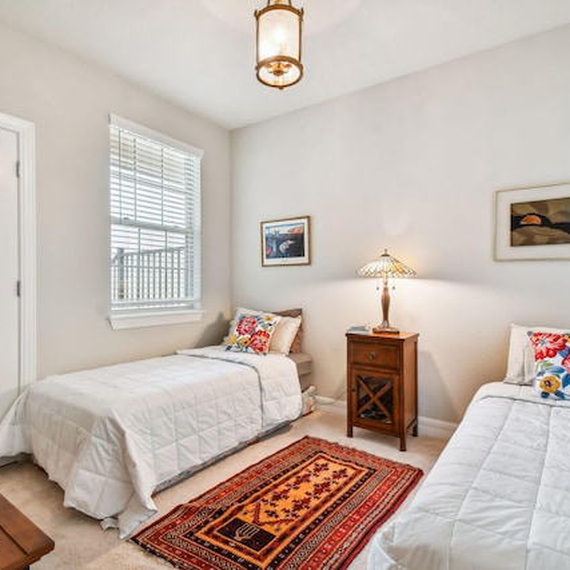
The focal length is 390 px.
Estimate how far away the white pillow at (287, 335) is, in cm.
340.0
